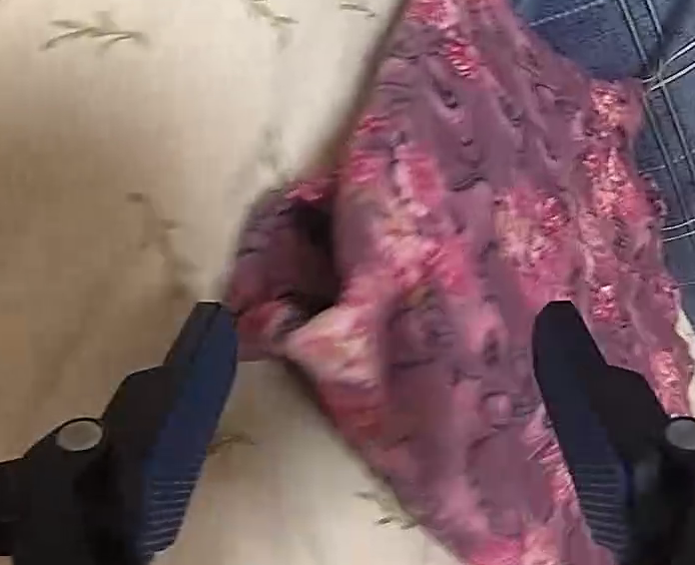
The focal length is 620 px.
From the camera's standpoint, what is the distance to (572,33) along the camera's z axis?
1.070 feet

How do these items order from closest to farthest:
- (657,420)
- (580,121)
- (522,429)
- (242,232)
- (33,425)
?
(657,420) → (33,425) → (242,232) → (522,429) → (580,121)

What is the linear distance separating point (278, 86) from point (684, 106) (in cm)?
30.9

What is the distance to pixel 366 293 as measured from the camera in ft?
0.52

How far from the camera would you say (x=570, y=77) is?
322 millimetres

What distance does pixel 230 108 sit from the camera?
16.1 centimetres

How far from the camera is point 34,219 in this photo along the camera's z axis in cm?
11.9

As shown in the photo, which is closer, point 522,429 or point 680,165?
point 522,429

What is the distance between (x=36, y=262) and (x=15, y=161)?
0.071ft

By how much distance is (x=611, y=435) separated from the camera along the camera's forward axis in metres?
0.08

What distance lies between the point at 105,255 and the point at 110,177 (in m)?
0.02

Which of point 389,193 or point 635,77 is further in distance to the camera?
point 635,77

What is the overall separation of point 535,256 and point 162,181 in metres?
0.16

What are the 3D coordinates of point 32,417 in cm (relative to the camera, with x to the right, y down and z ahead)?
(-6.5, 3.1, 11.5)

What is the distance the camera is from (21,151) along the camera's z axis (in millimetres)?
117

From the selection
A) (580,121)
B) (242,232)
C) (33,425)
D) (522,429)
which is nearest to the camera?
(33,425)

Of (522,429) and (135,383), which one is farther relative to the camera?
(522,429)

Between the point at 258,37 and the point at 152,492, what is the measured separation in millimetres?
135

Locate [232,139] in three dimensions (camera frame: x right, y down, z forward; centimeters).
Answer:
(-3.1, -3.8, 16.1)

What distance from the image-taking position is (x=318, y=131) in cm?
18.6

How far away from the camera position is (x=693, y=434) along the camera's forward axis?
75 millimetres

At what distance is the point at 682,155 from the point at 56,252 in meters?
0.41

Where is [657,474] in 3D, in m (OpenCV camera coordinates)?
(0.041, 0.028, 0.073)
